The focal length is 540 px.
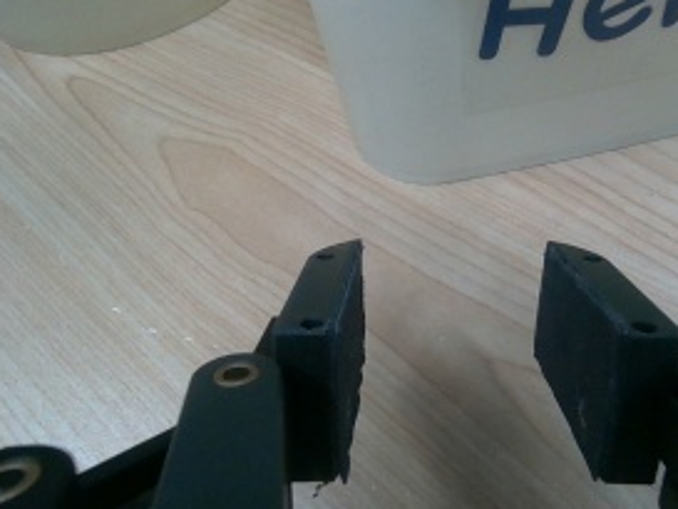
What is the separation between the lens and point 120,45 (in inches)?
8.66

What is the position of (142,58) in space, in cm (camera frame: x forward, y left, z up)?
(21.4, 7.3, 7.4)

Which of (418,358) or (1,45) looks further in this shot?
(1,45)

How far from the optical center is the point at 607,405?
70mm

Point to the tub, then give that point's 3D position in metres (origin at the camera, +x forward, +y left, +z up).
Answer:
(567,65), at (0.117, -0.052, 0.043)

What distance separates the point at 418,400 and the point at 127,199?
0.362ft

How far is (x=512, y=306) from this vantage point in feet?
0.415

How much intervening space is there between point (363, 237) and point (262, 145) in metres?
0.051

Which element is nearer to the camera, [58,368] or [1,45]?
[58,368]

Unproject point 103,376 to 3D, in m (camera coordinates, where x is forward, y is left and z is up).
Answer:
(0.142, 0.058, -0.031)

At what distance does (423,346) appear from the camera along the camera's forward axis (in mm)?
126

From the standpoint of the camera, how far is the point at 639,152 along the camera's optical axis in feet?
0.469

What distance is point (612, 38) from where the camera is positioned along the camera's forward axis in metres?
0.112

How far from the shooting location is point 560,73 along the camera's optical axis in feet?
0.390

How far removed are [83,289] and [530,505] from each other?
0.128 m

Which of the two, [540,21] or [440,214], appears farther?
[440,214]

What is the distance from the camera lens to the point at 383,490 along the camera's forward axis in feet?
0.364

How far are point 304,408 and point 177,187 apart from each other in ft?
0.378
